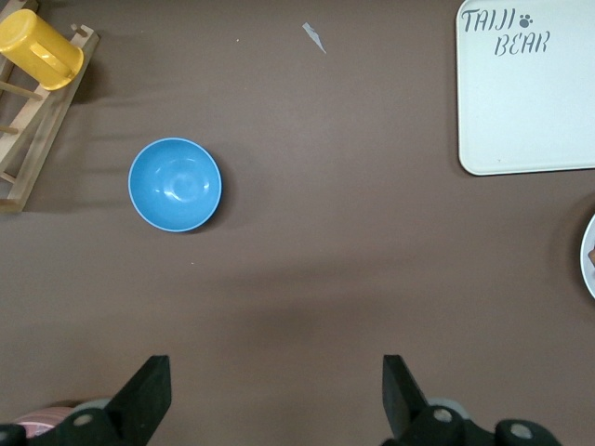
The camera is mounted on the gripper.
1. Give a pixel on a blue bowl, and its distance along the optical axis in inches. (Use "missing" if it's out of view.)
(x=175, y=184), 21.7 in
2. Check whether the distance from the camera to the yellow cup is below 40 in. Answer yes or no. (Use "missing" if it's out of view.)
yes
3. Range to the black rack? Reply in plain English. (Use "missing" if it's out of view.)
missing
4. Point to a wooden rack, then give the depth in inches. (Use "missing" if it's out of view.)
(x=28, y=139), 21.7 in
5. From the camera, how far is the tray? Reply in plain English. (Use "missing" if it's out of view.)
Roughly 21.7 in.
